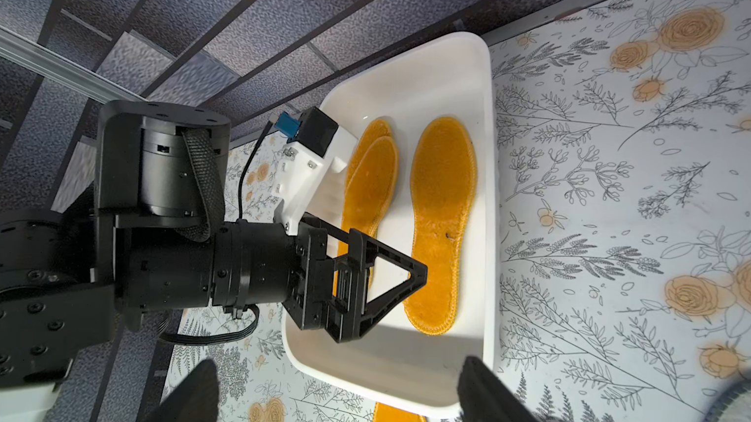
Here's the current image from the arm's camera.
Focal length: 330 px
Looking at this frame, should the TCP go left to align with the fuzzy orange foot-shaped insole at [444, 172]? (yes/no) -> no
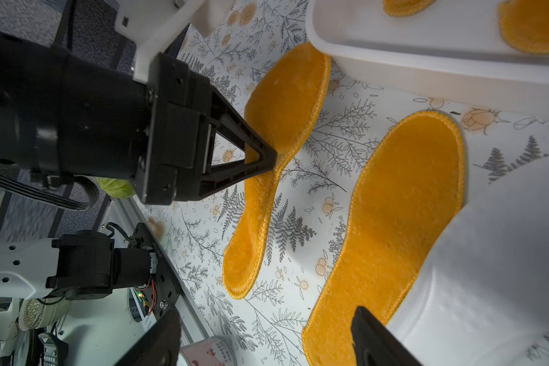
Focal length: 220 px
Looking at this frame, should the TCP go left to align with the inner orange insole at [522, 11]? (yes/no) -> no
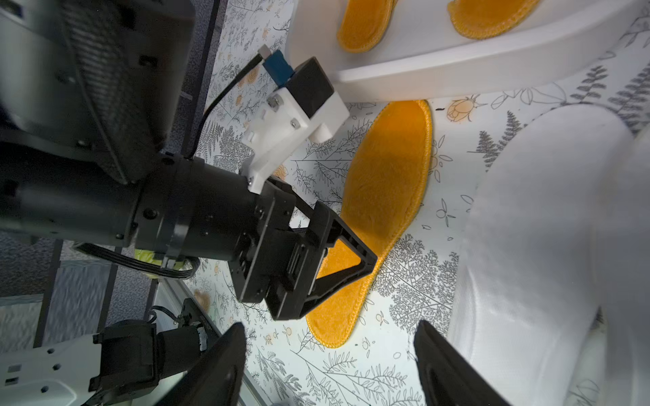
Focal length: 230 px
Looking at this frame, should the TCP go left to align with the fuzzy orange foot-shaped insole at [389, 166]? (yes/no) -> no
